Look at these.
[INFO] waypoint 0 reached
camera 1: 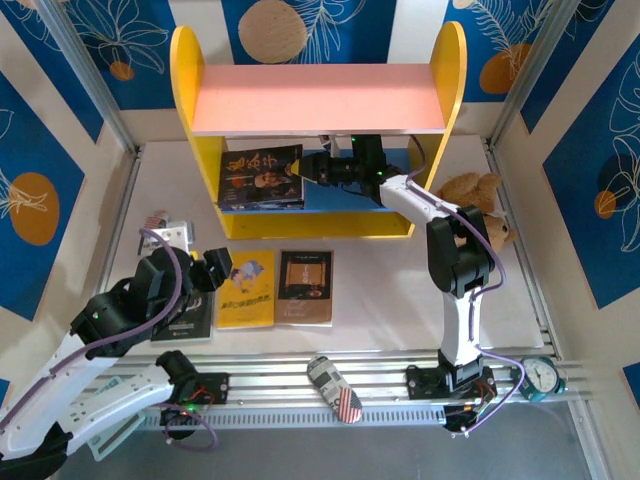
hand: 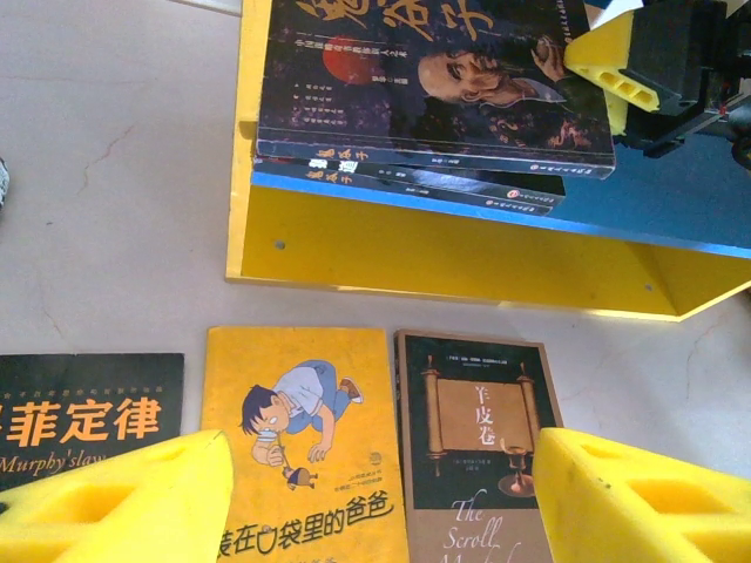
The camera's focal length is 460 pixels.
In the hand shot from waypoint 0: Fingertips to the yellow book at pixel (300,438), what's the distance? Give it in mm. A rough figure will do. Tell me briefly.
About 261 millimeters.
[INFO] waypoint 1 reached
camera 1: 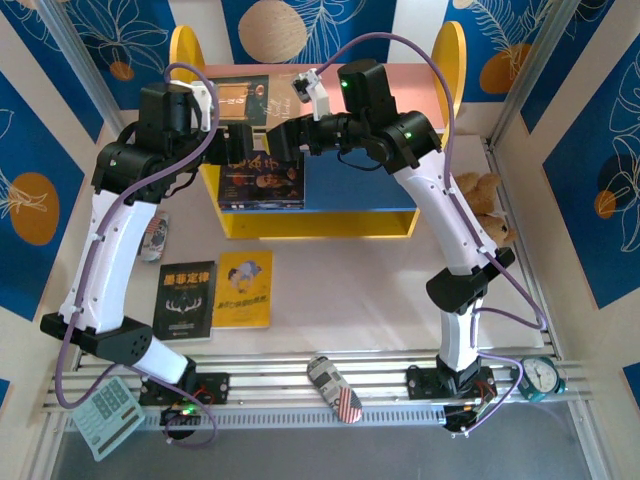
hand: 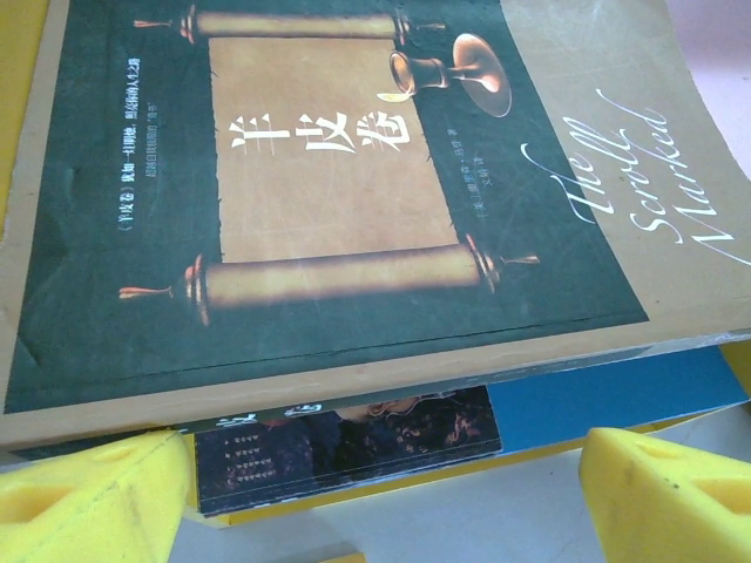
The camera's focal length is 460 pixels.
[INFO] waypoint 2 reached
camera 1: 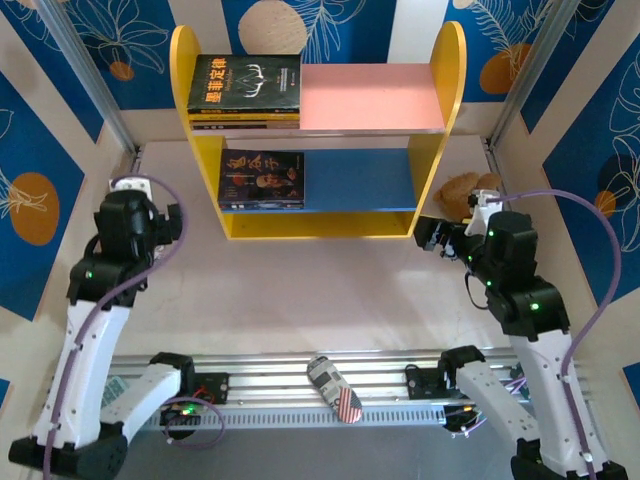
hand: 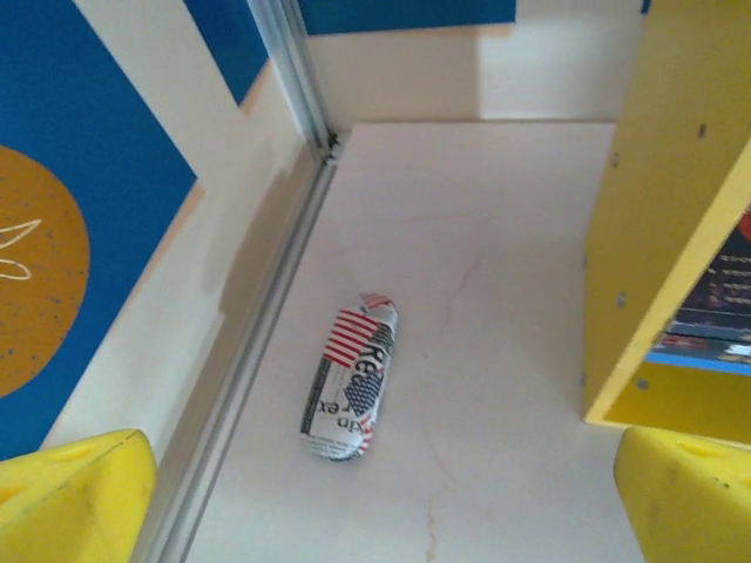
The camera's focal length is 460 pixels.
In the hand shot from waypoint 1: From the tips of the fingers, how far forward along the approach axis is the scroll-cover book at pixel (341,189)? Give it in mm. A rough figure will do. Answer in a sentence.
The scroll-cover book at pixel (341,189) is 48 millimeters ahead.
